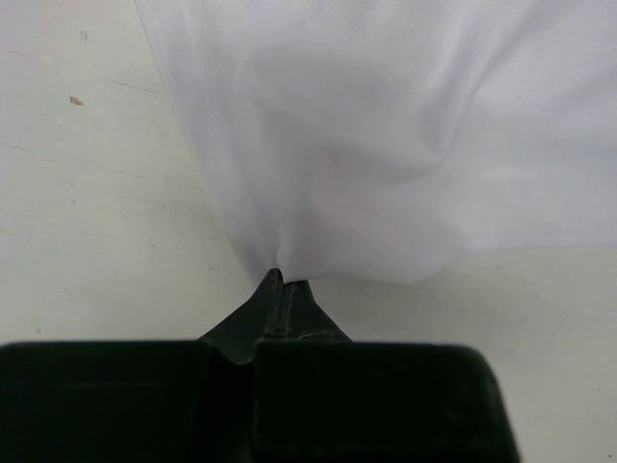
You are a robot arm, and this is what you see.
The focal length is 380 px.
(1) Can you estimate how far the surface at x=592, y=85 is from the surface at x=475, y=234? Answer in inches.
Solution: The distance is about 3.0 inches.
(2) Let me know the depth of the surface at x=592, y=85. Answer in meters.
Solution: That's 0.147 meters.
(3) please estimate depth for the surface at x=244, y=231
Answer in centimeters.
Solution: I'd estimate 19.7 centimeters.
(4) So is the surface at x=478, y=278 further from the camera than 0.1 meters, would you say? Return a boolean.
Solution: true
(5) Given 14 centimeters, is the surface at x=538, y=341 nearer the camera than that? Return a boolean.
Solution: false
